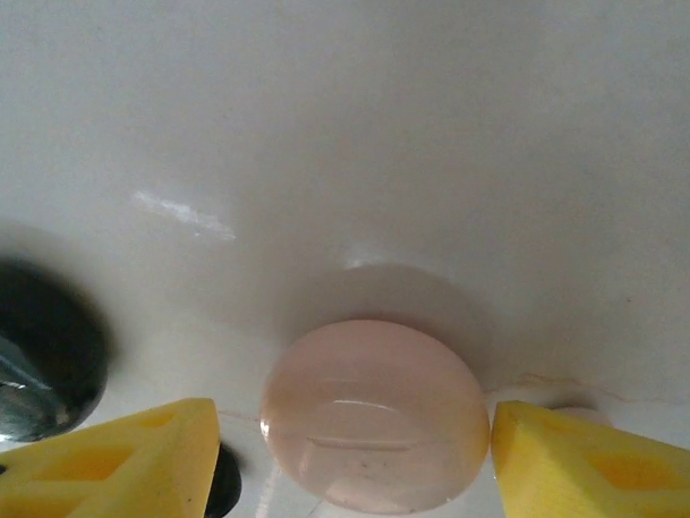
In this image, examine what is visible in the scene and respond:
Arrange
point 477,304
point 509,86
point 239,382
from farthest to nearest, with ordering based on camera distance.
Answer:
point 239,382
point 477,304
point 509,86

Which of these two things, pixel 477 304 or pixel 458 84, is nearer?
pixel 458 84

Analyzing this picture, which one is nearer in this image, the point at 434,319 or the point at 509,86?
the point at 509,86

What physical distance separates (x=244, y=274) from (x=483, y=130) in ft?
0.19

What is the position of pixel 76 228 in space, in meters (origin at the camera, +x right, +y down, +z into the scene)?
(-0.060, -0.007, 0.099)

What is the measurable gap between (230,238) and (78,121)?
36 millimetres

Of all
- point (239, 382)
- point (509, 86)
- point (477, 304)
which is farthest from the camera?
point (239, 382)

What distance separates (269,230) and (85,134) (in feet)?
0.13

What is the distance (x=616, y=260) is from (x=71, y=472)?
9.9cm

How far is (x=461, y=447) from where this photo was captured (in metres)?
0.08

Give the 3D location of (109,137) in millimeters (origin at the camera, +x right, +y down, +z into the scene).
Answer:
(-46, -24, 86)

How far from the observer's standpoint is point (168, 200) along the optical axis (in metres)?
0.09

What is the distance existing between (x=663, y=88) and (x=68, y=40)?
0.10 metres

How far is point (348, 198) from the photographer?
0.08 meters

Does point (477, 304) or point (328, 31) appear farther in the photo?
point (477, 304)

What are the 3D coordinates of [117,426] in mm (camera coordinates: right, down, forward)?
(-39, 29, 76)

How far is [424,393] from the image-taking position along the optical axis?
82 mm

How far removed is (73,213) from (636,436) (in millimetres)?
117

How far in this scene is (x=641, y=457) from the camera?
0.07 metres

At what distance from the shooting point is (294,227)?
89 mm

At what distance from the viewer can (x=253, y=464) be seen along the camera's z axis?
13.4cm

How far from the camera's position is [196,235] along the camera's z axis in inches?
3.70

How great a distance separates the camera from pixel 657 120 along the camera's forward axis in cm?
6.8
